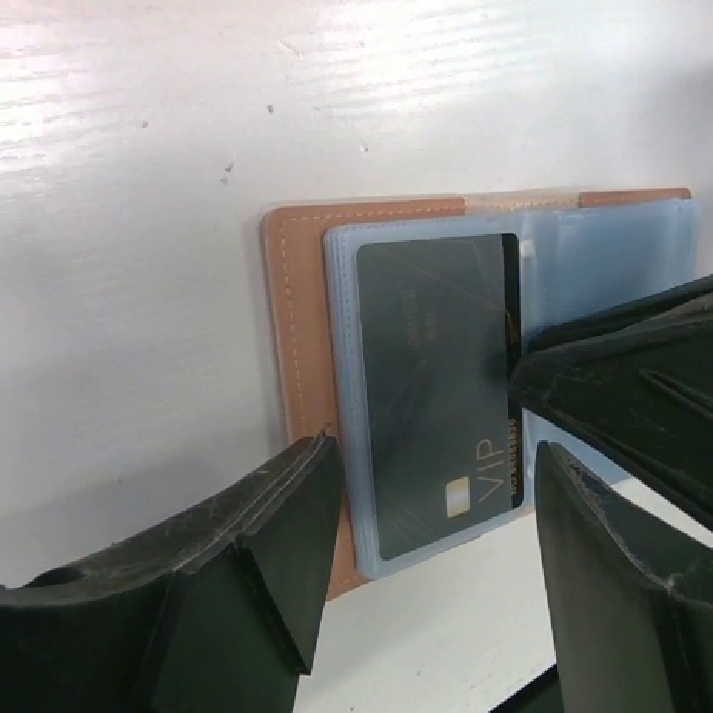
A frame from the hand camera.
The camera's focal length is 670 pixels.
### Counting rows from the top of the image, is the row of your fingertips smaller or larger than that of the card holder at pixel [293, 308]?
larger

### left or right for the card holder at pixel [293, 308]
left

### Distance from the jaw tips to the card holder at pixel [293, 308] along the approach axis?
35 millimeters

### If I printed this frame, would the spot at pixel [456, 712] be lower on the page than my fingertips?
yes

